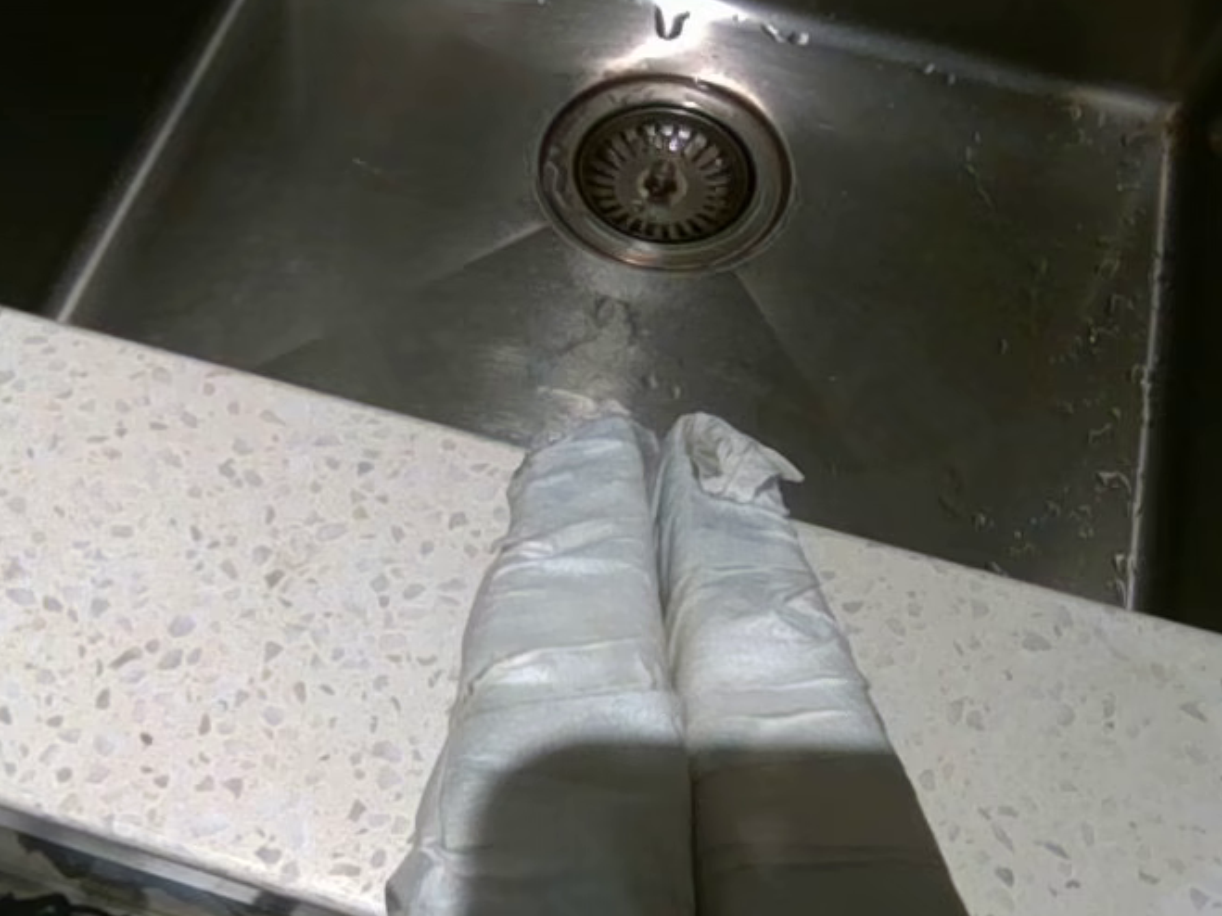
1. Judging by the image, how wide do you think the slotted strainer drain located at (659,154) is? Give it in m. A rough figure will do. Format: JSON
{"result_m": 0.12}
